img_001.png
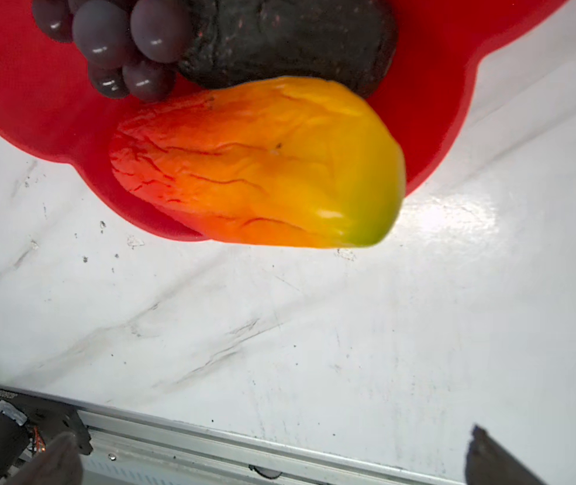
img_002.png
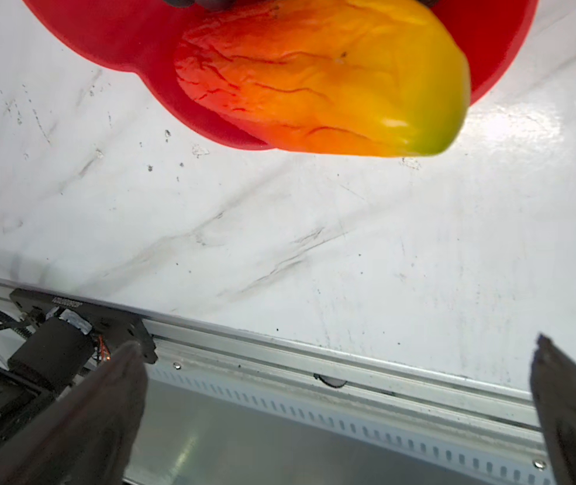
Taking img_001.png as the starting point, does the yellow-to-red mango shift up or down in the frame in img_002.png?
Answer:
up
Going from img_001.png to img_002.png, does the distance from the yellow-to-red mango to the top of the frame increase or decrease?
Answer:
decrease
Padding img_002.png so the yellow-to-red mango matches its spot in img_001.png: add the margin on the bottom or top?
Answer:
top
